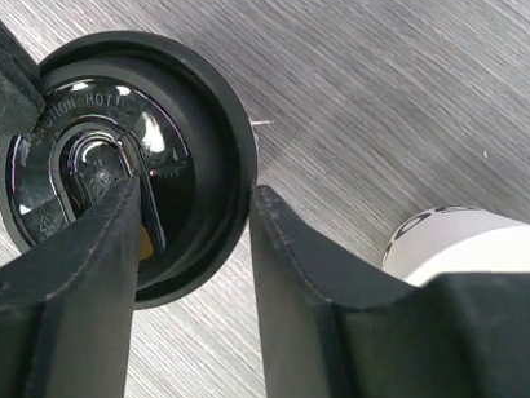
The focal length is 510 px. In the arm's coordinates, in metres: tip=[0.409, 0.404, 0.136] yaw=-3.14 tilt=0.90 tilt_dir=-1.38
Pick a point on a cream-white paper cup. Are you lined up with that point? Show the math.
Cream-white paper cup: pixel (450, 239)
Where the gripper would land if it went straight down: (194, 197)
Error right in the image ~ 0.074 m
Error up in the image ~ -0.012 m
Image right, in the arm's axes = (cos(yaw), sin(yaw)) = (cos(-3.14), sin(-3.14)) = (-1.000, -0.002)
Image up, in the arm's axes = (-sin(yaw), cos(yaw)) = (0.002, -1.000)
Move = error right * image right + error up * image up = 0.074 * (-1.000, -0.002) + (-0.012) * (0.002, -1.000) = (-0.074, 0.012) m
Target = tip + move = (0.409, 0.404) + (-0.074, 0.012) = (0.335, 0.416) m
Distance to move = sqrt((-0.074)**2 + 0.012**2) = 0.075 m
Lined up (within 0.02 m)? 0.075 >= 0.02, so no
